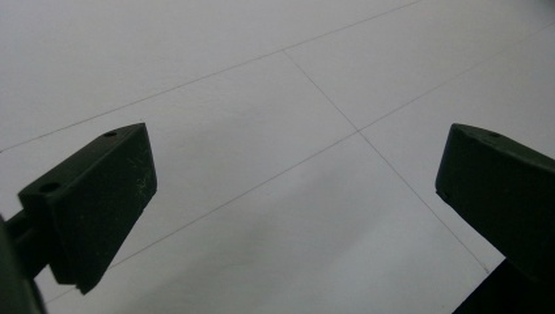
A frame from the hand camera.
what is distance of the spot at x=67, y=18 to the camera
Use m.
It's about 0.222 m away.
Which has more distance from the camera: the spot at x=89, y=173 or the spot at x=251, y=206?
The spot at x=251, y=206 sits farther back.
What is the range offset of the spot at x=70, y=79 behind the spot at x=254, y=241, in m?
Close to 0.042 m.
